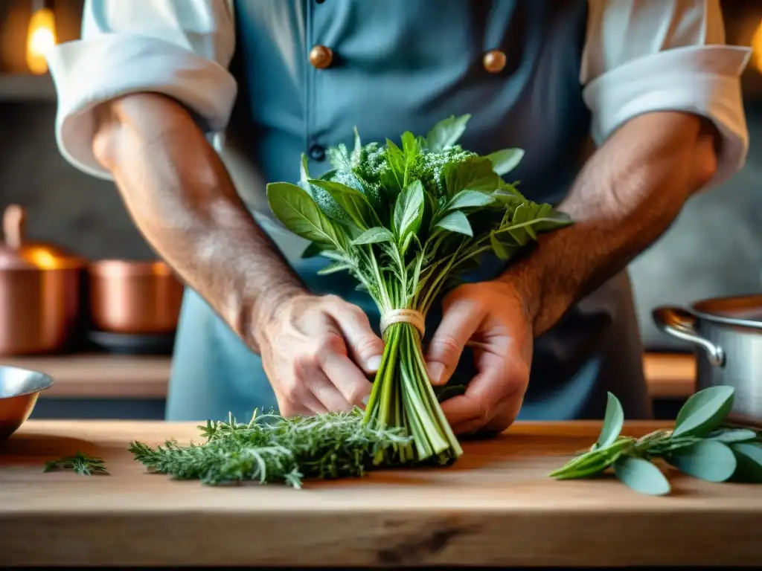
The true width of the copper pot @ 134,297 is 0.140 metres.
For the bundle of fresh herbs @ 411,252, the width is 0.274 metres.
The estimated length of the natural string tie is 0.037 metres.
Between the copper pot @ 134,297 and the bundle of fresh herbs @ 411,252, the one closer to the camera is the bundle of fresh herbs.
